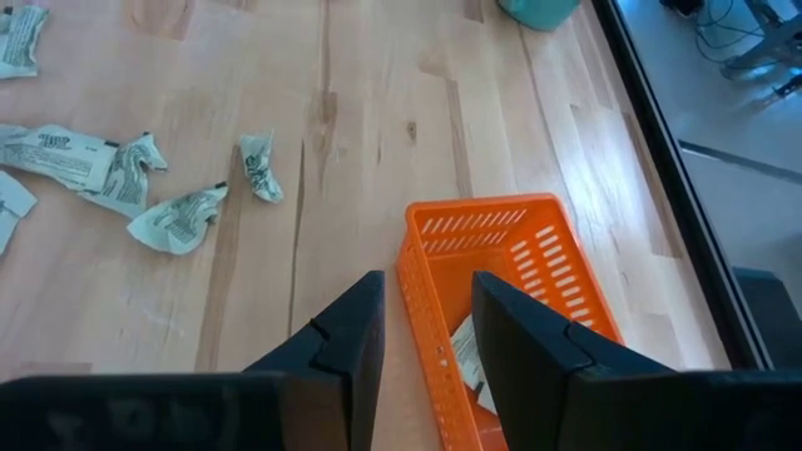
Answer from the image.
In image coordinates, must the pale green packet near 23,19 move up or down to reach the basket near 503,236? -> down
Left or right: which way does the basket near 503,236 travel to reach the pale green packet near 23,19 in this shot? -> left
